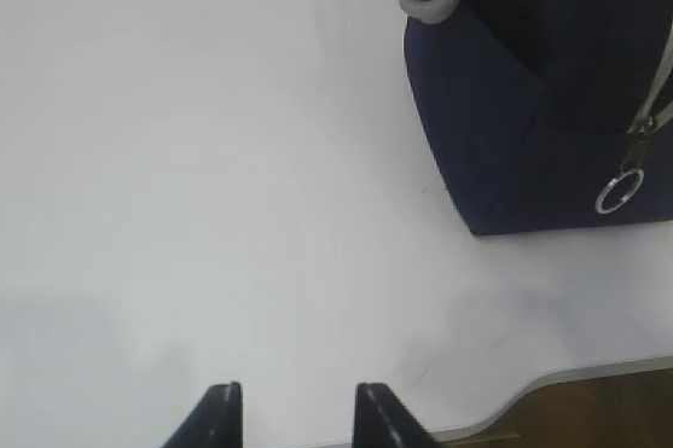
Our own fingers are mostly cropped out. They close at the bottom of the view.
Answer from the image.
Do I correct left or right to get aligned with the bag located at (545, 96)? To grasp the bag located at (545, 96), the jaws have to slide right.
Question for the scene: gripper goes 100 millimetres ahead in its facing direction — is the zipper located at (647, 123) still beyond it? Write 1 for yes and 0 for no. 1
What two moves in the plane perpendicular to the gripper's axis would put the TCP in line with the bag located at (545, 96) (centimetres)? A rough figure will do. To line the gripper up with the bag located at (545, 96) in its own frame, it should move 12 centimetres right and 5 centimetres up.
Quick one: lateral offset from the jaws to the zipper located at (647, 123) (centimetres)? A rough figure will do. Relative to the jaws, the side-to-side position of the zipper located at (647, 123) is 17 centimetres right.
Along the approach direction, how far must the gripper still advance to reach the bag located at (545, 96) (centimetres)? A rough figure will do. Moving straight along its axis, the tool tip reaches the level of the bag located at (545, 96) after 20 centimetres.
